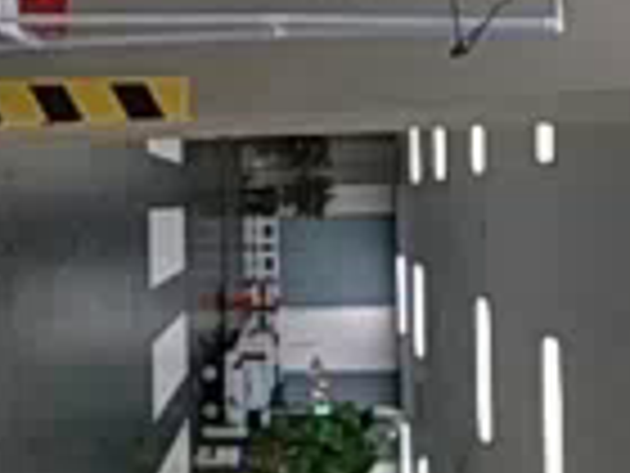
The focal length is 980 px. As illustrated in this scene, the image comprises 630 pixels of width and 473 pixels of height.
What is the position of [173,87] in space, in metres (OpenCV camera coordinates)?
(-0.321, -0.333, 2.151)

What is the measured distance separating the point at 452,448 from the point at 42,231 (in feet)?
17.127

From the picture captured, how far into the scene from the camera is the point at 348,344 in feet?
29.404

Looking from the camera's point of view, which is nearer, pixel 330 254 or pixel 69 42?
pixel 69 42

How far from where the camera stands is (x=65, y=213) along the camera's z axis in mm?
4358

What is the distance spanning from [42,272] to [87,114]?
6.309 ft

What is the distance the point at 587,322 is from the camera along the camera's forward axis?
5873mm

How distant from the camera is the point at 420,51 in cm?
215.5

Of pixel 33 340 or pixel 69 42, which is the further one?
pixel 33 340

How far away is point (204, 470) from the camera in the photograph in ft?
27.576

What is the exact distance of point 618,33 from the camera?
2.161m

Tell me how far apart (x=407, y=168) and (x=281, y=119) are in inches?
259.91

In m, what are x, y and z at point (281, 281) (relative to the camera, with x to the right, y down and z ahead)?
(-0.332, 0.401, 8.957)

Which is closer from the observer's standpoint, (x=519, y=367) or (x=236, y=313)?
(x=519, y=367)

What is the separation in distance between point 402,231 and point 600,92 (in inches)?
271.46

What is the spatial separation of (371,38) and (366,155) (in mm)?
6770

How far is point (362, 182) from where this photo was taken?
890.2 centimetres

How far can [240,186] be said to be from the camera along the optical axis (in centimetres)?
883.1

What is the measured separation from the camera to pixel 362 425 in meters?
8.705

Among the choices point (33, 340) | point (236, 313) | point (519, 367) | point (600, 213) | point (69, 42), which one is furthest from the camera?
point (236, 313)

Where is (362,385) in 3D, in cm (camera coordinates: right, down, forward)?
(39.6, 132.4, 895.1)

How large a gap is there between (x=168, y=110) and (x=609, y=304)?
388.2 cm

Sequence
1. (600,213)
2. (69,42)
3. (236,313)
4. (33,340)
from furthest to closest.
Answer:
(236,313) → (600,213) → (33,340) → (69,42)
